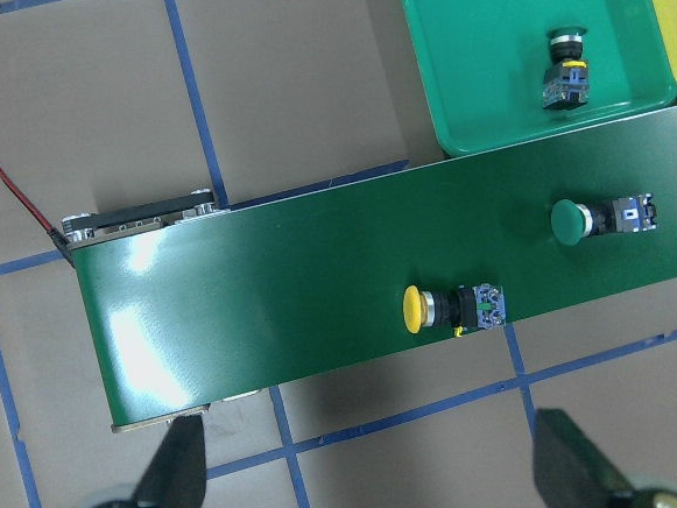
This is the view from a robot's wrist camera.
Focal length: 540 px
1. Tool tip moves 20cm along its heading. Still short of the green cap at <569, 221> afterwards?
yep
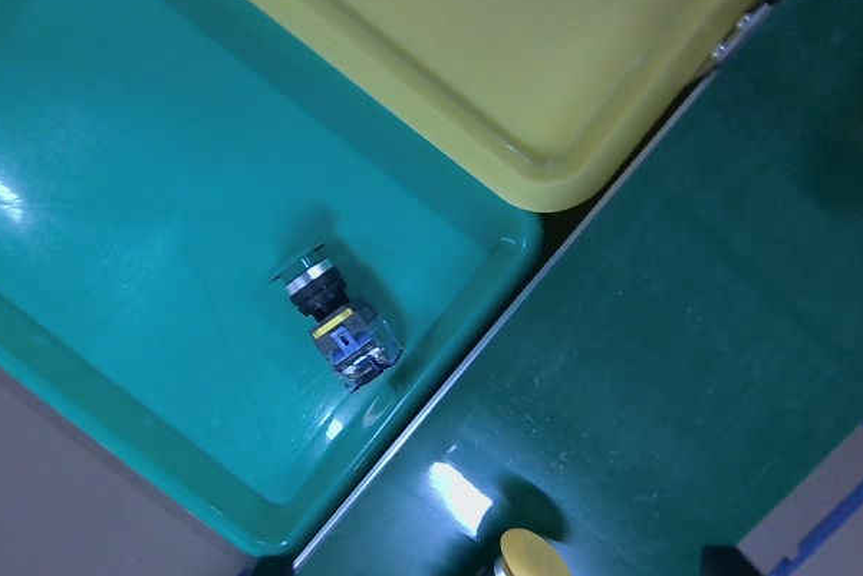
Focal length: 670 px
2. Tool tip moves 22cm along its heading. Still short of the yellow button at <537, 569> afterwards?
nope
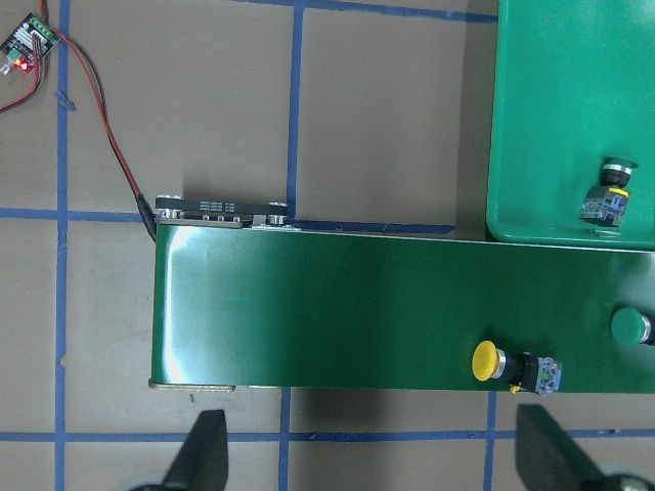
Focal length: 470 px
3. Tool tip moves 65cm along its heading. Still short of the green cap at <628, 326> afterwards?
nope
